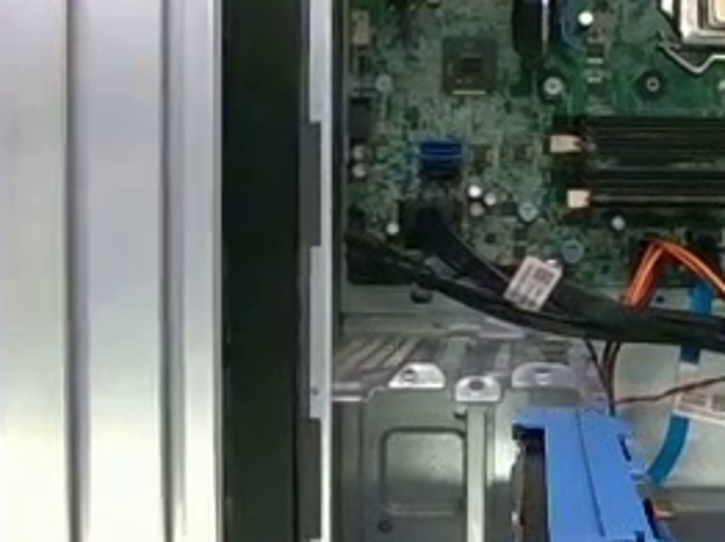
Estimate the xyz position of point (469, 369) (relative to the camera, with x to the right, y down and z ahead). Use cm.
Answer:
(3.1, 2.8, 31.8)

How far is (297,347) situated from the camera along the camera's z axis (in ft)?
0.93

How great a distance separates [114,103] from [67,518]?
174mm

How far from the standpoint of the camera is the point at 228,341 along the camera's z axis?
0.29m

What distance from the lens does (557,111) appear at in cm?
42.5

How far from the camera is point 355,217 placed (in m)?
0.44

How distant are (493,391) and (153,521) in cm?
23.0

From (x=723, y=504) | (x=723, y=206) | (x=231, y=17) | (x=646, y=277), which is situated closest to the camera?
(x=231, y=17)

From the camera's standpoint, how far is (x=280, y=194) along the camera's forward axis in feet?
0.93

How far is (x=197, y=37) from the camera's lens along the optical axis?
1.522ft

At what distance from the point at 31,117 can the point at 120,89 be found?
39mm

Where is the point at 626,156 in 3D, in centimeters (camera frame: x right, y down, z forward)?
(10.2, -4.5, 41.5)

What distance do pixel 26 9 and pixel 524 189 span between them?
220mm

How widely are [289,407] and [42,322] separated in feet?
0.74

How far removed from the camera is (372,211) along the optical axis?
0.44 meters

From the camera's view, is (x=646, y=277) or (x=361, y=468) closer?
(x=646, y=277)

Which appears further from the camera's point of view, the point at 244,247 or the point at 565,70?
the point at 565,70

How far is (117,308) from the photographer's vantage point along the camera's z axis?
0.47 metres

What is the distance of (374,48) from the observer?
0.43 metres

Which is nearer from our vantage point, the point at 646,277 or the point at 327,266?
the point at 327,266

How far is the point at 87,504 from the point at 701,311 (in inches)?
10.50

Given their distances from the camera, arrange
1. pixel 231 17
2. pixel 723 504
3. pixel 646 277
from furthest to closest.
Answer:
pixel 723 504 → pixel 646 277 → pixel 231 17

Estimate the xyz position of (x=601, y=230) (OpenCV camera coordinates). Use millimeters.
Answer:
(94, -16, 422)
